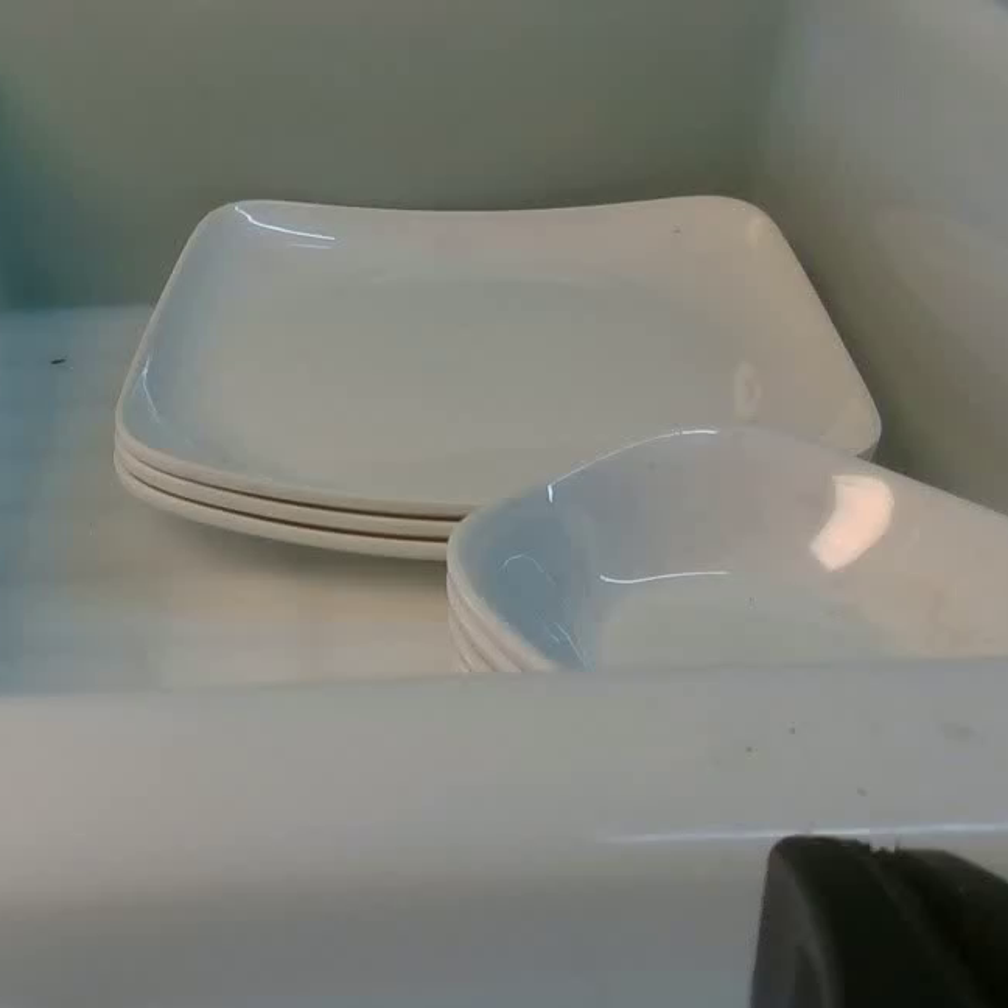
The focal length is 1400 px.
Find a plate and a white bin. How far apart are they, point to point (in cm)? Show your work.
Plate: pixel (399, 360), depth ≈ 49.2 cm
White bin: pixel (156, 896), depth ≈ 13.9 cm
Gap in the image plane ≈ 11.4 cm
Depth gap = 49.2 - 13.9 = 35.3 cm
Distance = √(gap in the image plane² + depth gap²) = √(11.4² + 35.3²) = 37.1 cm
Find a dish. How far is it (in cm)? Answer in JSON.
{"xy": [730, 546], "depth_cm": 34.1}
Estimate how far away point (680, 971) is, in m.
0.146
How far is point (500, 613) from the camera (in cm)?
29.3
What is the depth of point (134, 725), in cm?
15.1
